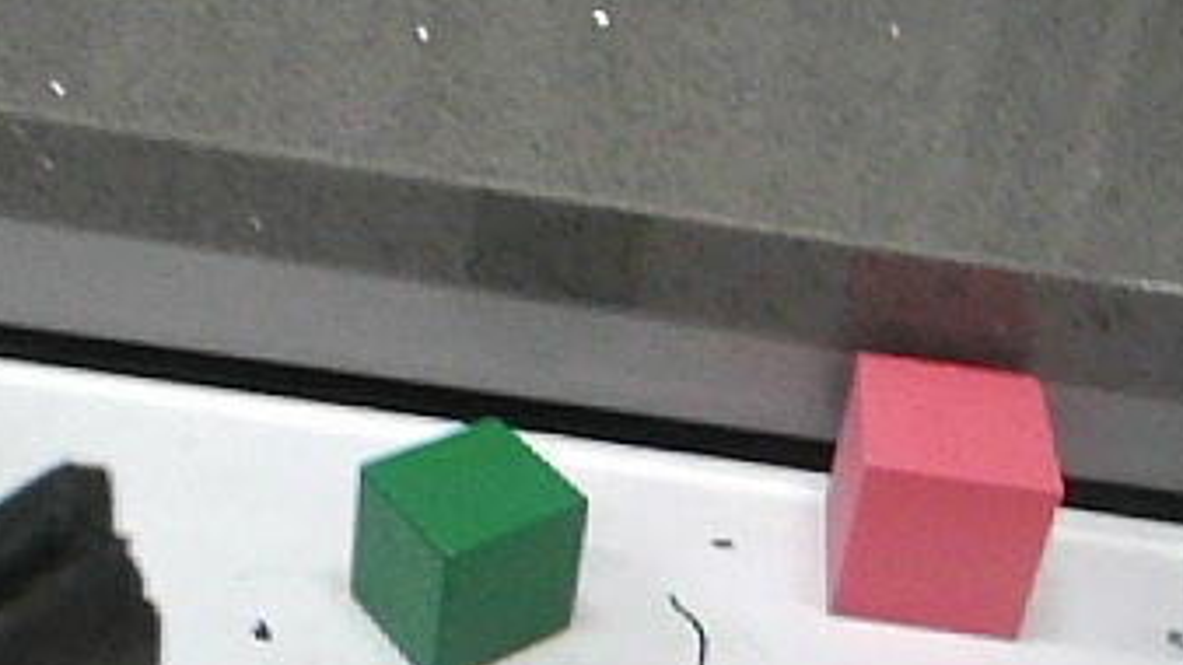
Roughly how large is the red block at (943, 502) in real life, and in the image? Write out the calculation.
Real span ≈ 8.1 cm
Endpoints: (926, 626), (962, 369)
Span in the image = √((962 - 926)² + (626 - 369)²) = 260 px
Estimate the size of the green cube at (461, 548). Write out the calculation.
Real span ≈ 7.6 cm
Endpoints: (354, 596), (582, 495)
Span in the image = √((582 - 354)² + (596 - 495)²) = 249 px
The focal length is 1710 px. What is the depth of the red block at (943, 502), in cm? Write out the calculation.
Distance = focal length · real span / span in the image = 1710 · 8.1 / 260 = 53.3 cm
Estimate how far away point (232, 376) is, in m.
0.595
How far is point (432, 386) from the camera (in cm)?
59.2
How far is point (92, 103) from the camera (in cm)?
55.6
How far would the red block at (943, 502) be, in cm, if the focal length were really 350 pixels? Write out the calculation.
Distance = focal length · real span / span in the image = 350 · 8.1 / 260 = 10.9 cm
